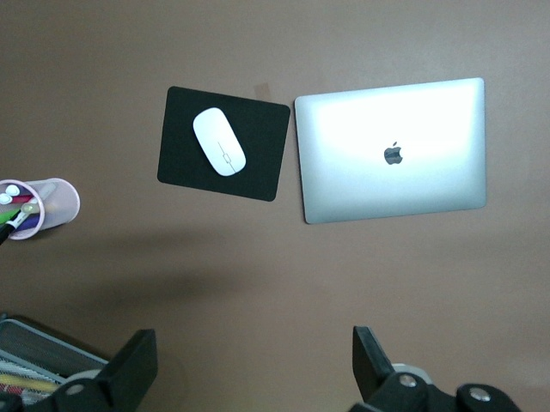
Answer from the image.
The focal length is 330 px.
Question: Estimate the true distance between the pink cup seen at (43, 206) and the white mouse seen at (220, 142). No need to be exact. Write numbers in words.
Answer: eleven inches

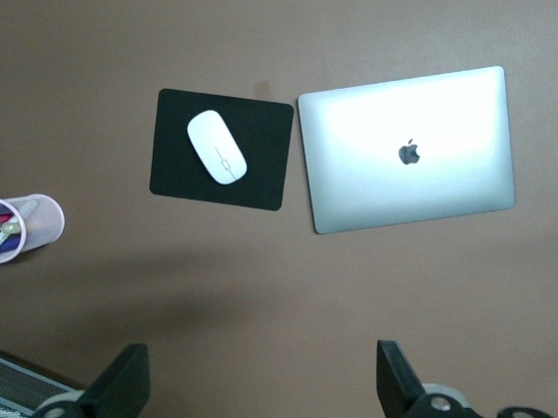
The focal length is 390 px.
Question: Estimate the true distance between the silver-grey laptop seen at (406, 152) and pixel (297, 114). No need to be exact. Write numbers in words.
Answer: seven inches

